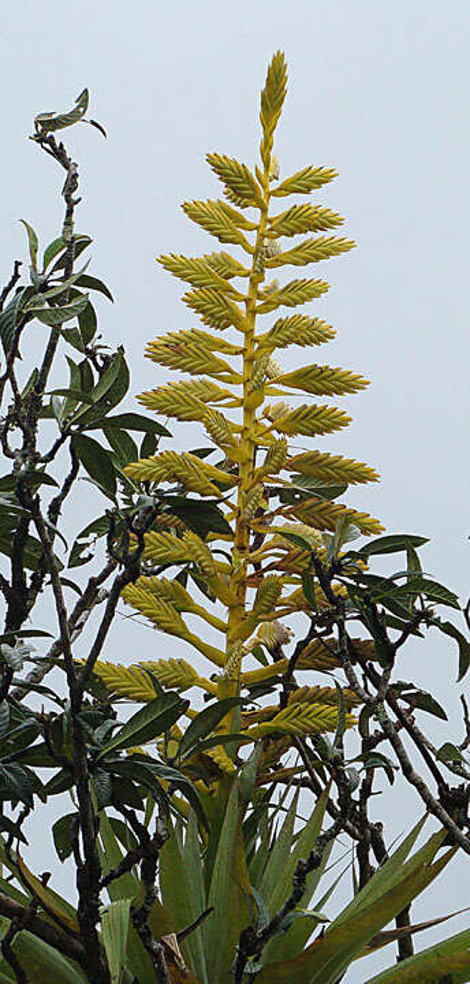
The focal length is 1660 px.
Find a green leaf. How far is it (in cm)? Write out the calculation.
Position in the image: (361, 919)
Opposite edges: (260, 983), (443, 837)
Size in pixels = sqrt((443 - 260)^2 + (983 - 837)^2) = 234 px
Physical size ≈ 35.0 cm
Depth = focal length * physical size / size in pixels = 1660 * 35.0 / 234 = 248.3 cm
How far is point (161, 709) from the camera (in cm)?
224.1
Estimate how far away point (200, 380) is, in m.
2.96
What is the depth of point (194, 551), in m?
2.73
